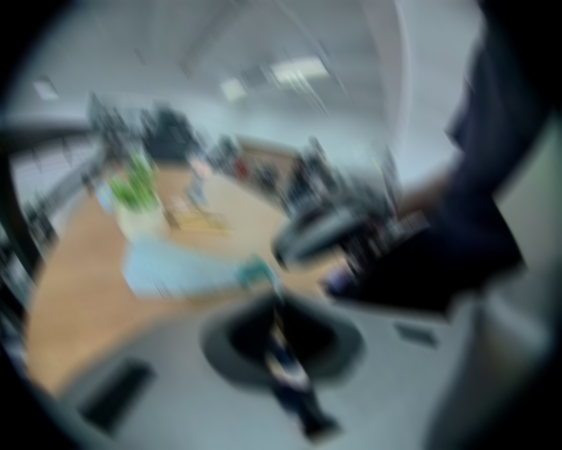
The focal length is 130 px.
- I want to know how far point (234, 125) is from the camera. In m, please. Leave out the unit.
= 4.48
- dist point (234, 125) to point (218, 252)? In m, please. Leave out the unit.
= 6.15
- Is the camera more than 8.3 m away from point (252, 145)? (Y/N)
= N
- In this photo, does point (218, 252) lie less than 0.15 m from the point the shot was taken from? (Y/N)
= N
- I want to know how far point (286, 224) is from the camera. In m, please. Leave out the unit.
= 0.16
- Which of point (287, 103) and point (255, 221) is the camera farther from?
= point (287, 103)
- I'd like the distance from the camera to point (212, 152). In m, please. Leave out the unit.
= 4.53
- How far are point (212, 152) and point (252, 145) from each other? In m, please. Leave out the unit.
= 1.60
